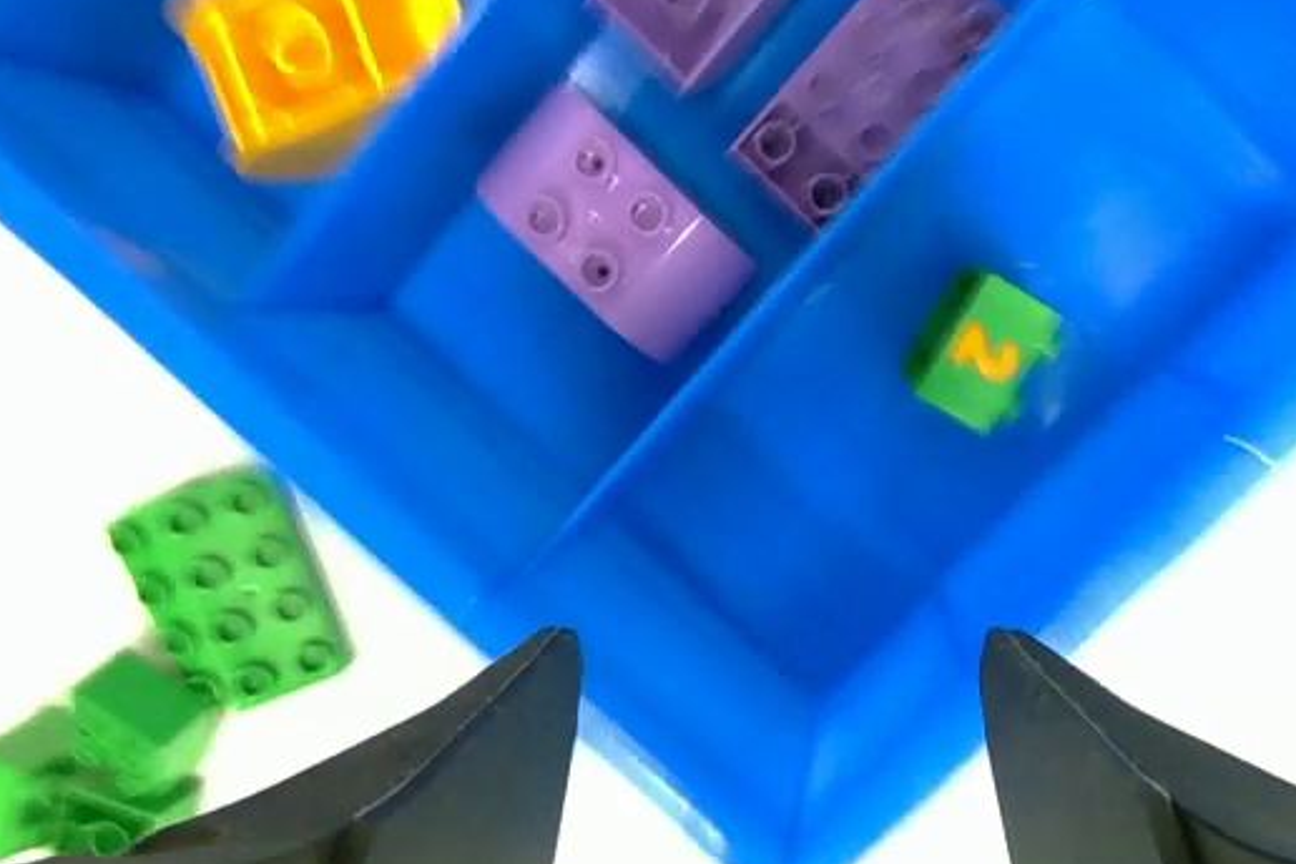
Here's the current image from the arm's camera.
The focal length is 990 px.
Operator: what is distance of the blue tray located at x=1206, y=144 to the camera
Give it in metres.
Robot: 0.237 m
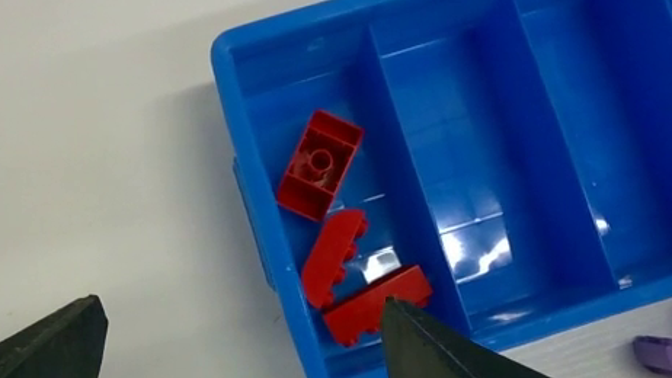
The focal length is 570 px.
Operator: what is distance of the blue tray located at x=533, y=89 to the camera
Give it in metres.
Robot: 0.328 m
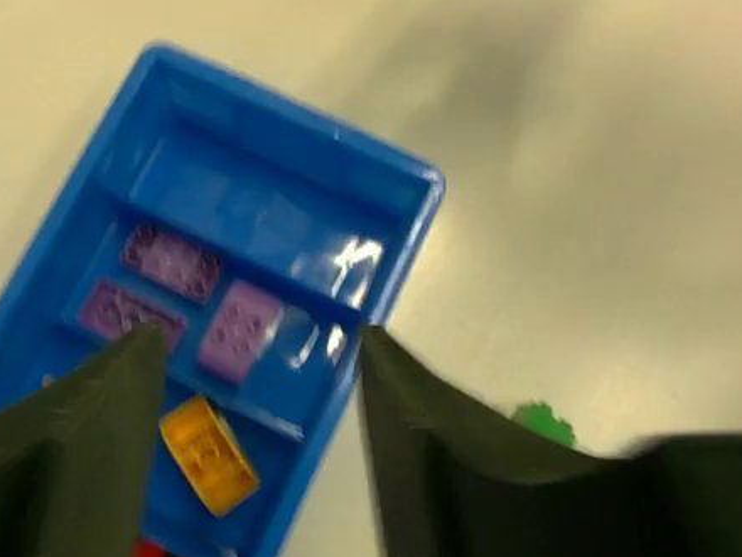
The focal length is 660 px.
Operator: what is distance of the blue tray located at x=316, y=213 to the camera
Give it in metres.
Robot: 0.456 m
